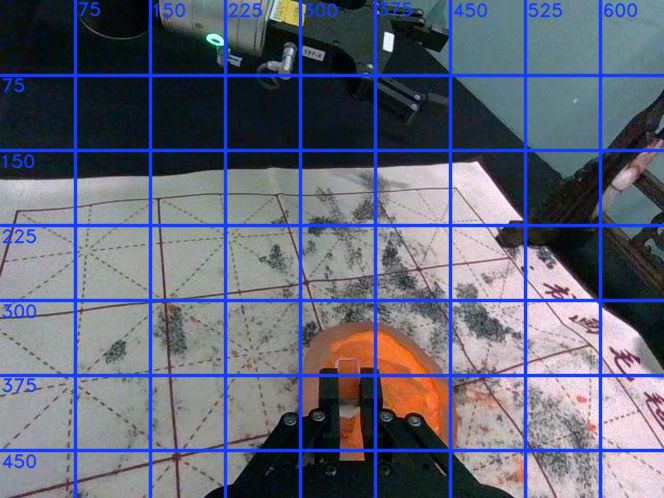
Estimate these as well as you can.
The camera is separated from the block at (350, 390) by 15.2 centimetres.
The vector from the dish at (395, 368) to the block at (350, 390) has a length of 11.1 centimetres.
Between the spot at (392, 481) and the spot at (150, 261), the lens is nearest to the spot at (392, 481).
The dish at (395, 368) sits 25.5 centimetres from the camera.
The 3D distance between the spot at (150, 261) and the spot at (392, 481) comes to 24.3 centimetres.
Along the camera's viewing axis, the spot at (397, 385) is 24.7 centimetres out.
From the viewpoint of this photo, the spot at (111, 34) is 31.0 centimetres away.
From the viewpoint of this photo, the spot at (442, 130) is 51.7 centimetres away.
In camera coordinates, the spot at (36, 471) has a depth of 19.5 centimetres.
